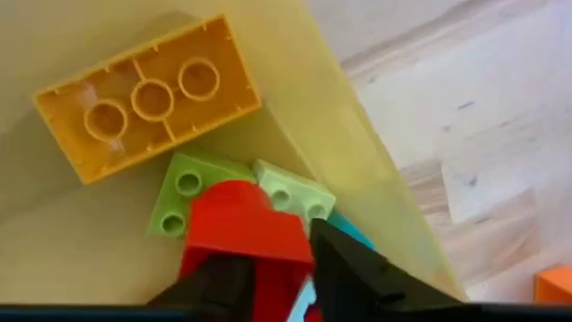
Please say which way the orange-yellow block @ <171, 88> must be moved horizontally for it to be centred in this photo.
right
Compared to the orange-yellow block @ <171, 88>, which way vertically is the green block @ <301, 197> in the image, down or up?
down
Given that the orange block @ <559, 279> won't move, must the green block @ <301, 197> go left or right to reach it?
right
